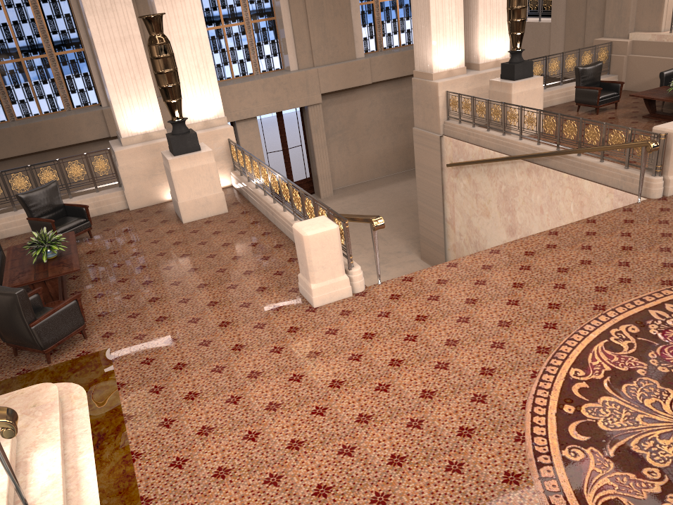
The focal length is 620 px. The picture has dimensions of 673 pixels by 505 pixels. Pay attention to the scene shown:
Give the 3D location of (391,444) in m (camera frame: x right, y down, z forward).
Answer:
(0.40, 1.38, 4.37)

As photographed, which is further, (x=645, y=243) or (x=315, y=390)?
(x=645, y=243)

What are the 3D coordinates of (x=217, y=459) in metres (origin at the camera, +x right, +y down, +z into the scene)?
(-0.88, 1.52, 4.45)

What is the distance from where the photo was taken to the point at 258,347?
585 centimetres

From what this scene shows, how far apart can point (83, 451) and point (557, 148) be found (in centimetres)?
778

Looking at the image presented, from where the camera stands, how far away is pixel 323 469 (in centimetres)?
422

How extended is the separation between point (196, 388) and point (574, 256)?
4237 mm

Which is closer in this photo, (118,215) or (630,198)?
(630,198)

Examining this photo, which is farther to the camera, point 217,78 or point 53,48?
point 217,78

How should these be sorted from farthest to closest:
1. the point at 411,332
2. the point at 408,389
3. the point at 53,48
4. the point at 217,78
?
the point at 217,78 → the point at 53,48 → the point at 411,332 → the point at 408,389

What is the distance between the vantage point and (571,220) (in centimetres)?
939

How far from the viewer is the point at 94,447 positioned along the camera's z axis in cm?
476

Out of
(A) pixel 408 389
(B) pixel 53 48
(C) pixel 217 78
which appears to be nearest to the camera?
(A) pixel 408 389

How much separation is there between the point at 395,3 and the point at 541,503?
17755 mm

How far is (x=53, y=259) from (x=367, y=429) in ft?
15.7

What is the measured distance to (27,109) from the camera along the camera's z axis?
16.2 metres

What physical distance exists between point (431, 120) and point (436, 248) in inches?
106

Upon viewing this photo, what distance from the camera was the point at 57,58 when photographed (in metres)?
16.1

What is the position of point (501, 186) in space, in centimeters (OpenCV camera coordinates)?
(284, -113, 1084)

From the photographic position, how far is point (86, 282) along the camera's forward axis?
25.7 feet

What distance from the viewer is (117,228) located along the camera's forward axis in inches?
378

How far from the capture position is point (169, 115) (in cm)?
1660

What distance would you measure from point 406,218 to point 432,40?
5704mm
